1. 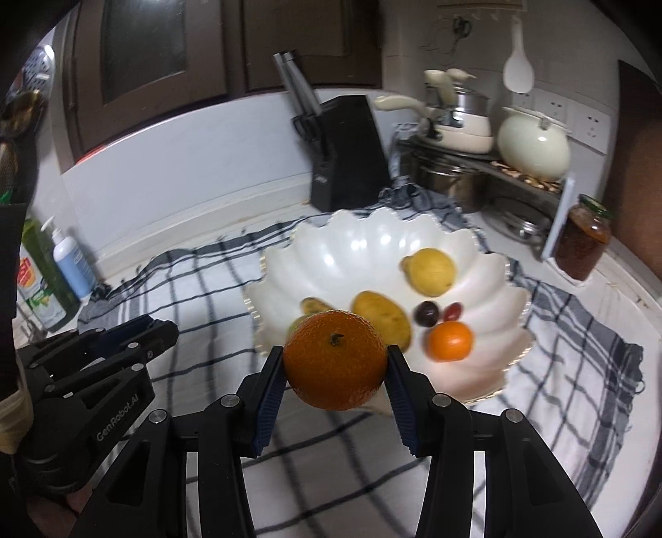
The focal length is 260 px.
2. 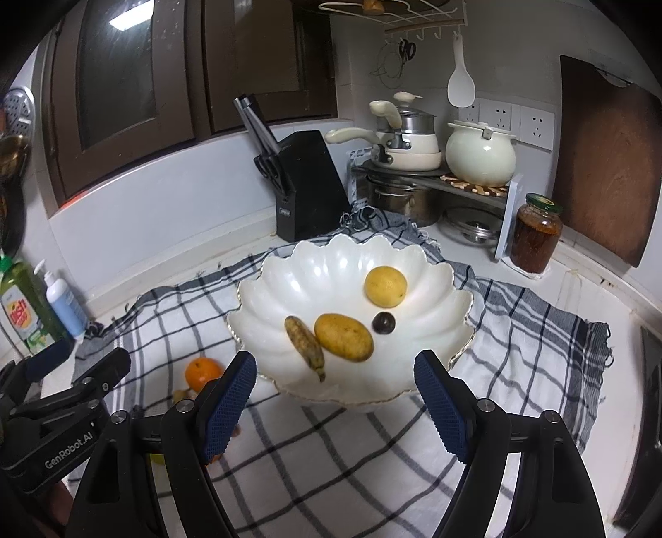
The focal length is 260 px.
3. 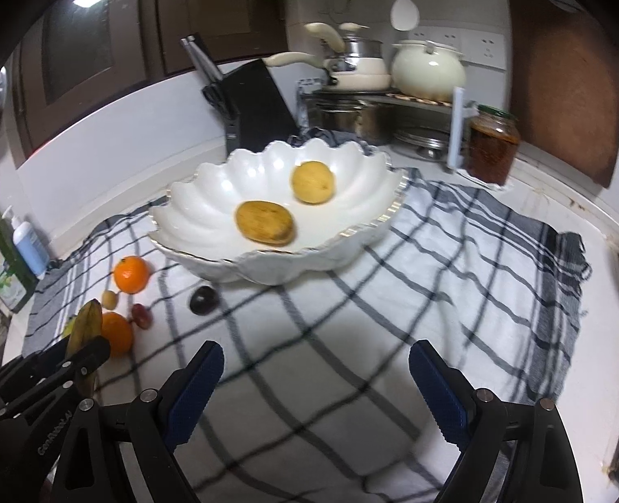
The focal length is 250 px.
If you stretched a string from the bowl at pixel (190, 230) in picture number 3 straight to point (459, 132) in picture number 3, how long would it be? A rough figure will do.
45 centimetres
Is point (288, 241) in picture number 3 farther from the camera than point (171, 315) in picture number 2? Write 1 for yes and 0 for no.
0
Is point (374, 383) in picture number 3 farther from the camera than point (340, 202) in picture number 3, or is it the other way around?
point (340, 202) in picture number 3
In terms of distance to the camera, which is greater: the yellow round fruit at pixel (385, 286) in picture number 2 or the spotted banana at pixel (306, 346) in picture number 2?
the yellow round fruit
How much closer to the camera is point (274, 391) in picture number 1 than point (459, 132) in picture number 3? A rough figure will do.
26 centimetres
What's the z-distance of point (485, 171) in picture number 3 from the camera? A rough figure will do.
36 centimetres
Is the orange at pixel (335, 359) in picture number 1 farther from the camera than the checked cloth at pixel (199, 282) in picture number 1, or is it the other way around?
the checked cloth
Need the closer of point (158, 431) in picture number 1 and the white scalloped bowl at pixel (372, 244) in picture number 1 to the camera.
point (158, 431) in picture number 1
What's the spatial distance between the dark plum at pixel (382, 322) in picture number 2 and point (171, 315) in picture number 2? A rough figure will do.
35 centimetres
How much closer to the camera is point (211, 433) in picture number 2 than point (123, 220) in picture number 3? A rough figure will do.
34 centimetres
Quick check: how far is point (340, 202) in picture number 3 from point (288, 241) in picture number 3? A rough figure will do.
10 centimetres
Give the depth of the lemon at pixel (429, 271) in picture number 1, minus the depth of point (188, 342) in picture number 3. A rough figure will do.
8 centimetres
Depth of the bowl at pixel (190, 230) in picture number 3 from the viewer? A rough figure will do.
28 centimetres
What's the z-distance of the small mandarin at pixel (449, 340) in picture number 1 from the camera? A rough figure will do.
21 centimetres
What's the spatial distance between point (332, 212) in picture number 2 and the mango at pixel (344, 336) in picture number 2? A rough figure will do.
35 centimetres
